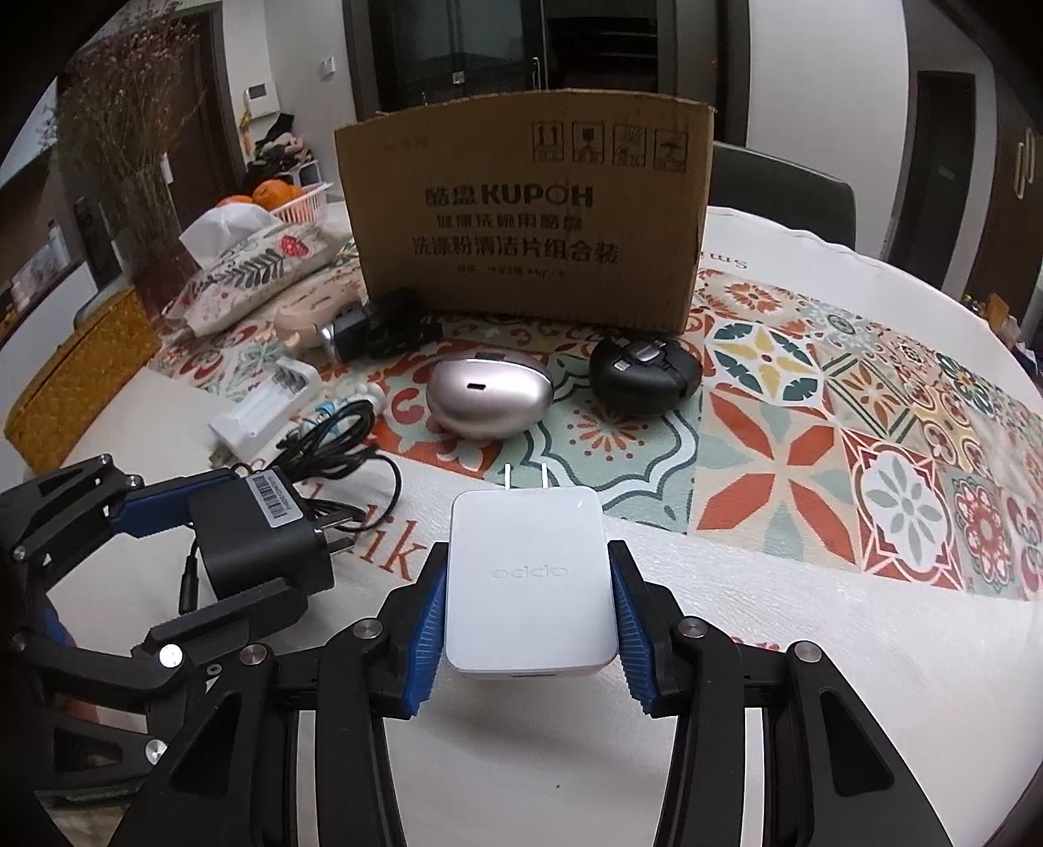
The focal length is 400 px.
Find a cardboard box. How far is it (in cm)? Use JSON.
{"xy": [541, 204], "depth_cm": 19.1}
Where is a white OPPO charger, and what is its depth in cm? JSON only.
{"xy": [530, 607], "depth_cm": 9.5}
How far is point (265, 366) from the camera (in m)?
0.262
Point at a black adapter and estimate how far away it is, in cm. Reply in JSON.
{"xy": [255, 533], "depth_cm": 9.8}
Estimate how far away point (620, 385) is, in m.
0.185
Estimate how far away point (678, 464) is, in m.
0.178
